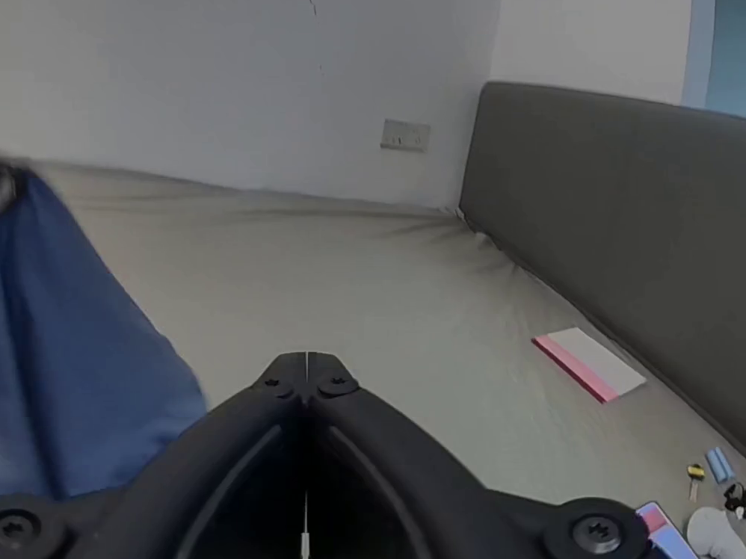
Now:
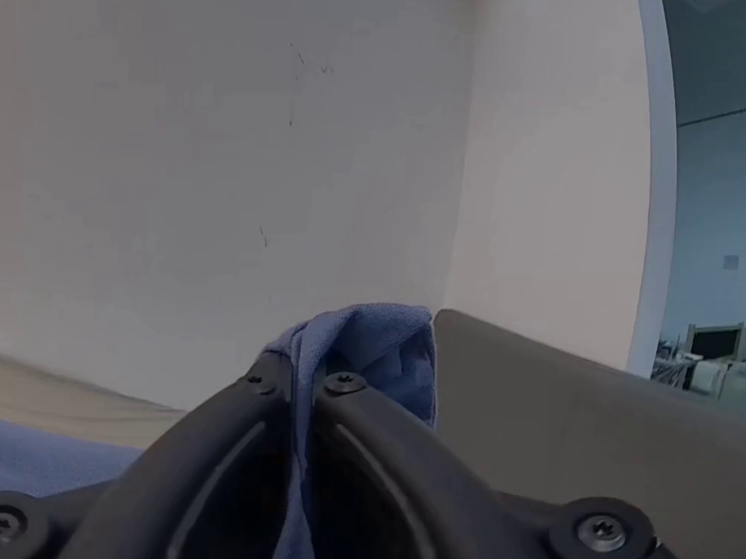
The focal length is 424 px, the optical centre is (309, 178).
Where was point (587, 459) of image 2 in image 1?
[649, 191]
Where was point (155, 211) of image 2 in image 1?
out of view
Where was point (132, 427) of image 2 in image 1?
[186, 205]
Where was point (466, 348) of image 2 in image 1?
[515, 112]
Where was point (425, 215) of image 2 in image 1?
out of view
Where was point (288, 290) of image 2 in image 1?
[336, 58]
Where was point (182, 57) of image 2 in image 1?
out of view
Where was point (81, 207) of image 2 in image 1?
out of view
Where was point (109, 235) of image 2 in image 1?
[153, 15]
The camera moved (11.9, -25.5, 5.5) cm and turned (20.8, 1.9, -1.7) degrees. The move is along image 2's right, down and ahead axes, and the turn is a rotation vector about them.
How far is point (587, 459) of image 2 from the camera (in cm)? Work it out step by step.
Same point in image 1: (649, 191)
Lens distortion: too large to triangulate
Depth by eye ≈ 58.7 cm
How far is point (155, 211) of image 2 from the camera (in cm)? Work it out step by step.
Same point in image 1: out of view, so can't triangulate
Depth by eye ≈ 133.2 cm
